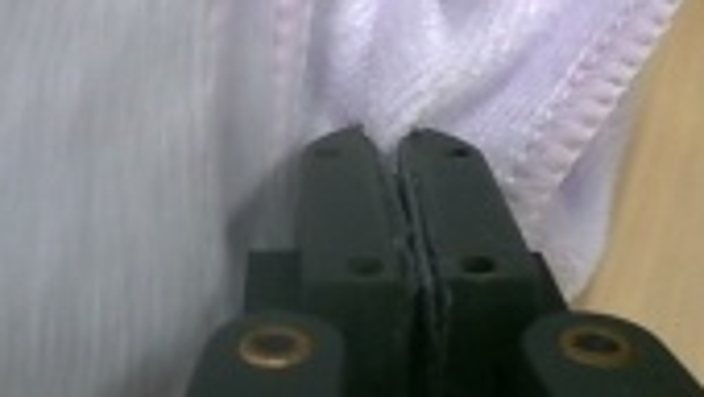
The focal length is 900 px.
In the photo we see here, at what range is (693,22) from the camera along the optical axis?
7.78 inches

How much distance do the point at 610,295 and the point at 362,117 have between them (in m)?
0.062

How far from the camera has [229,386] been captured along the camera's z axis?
0.215 feet

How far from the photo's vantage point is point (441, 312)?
7.9cm

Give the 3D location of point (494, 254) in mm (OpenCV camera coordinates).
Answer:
(13, 5, 83)

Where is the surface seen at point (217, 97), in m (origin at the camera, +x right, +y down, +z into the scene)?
(-0.019, -0.014, 0.126)

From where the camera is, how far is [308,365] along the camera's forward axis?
0.068 m

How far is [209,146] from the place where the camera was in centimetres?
12.5

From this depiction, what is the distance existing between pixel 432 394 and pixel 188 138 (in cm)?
6.0

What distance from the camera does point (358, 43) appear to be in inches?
5.09

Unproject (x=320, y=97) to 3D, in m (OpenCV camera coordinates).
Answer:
(-0.005, -0.015, 0.129)

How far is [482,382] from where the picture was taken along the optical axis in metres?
0.078

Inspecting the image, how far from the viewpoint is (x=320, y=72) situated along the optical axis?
0.423ft

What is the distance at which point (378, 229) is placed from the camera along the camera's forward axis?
0.087 m
